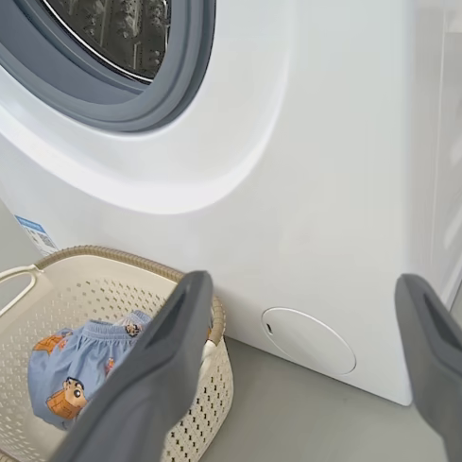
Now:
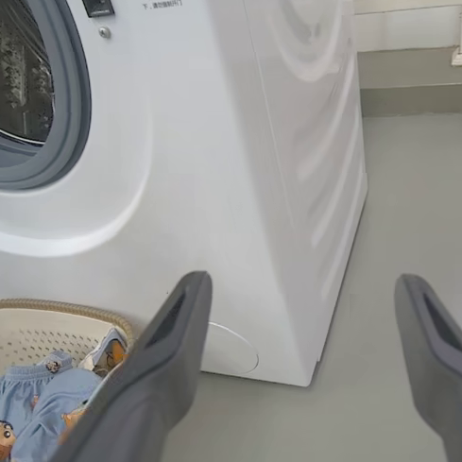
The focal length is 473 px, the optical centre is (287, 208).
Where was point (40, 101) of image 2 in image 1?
[153, 34]
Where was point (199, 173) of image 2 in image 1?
[339, 141]
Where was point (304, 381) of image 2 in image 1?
[411, 401]
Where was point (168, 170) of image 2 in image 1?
[298, 132]
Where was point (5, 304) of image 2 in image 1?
[92, 251]
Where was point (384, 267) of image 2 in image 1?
out of view
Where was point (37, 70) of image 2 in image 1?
out of view
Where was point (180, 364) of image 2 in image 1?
on the gripper
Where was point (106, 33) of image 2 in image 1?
out of view
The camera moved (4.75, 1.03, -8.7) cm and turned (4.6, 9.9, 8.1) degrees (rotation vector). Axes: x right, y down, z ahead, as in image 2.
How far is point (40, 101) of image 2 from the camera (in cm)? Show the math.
Same point in image 1: (153, 34)
Lens distortion: small
With the camera's turn undone = (153, 34) rotated by (-4.6, -9.9, -8.1) degrees = (42, 92)
Parallax in y = 92 − 101 = -9 px, too small to triangulate
Depth ≈ 55.2 cm
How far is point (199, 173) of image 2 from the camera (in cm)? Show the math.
Same point in image 1: (339, 141)
Lens distortion: small
With the camera's turn undone = (339, 141) rotated by (-4.6, -9.9, -8.1) degrees = (250, 179)
Parallax in x = 250 − 199 = 51 px
Pixels from centre = 250 − 287 = -37 px
Depth = (focal length × move right − pixels from centre × move ahead) ÷ parallax = (473 × 4.75 − (-37) × (-8.7)) ÷ 51 = (2246.75 − 321.9) ÷ 51 = 1924.85 ÷ 51 = 37.7 cm
